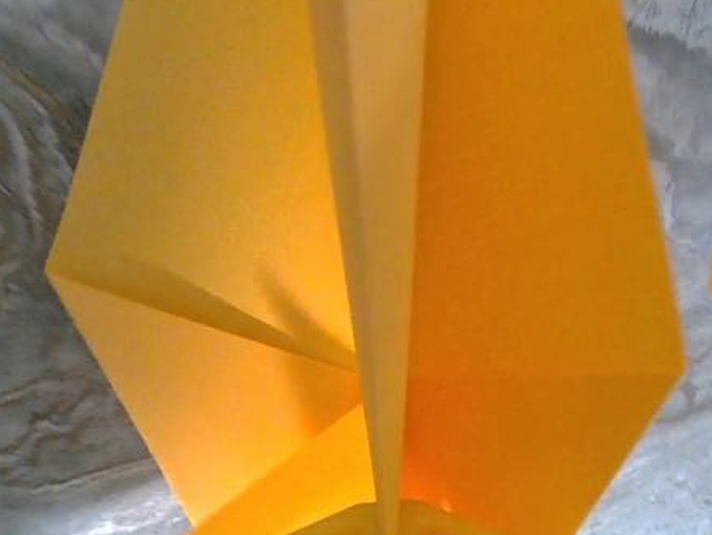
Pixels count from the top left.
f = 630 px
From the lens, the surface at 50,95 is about 0.09 meters away.
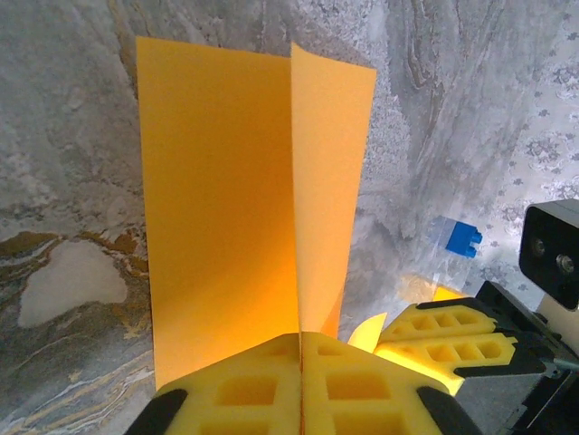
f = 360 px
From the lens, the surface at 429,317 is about 0.19 meters away.
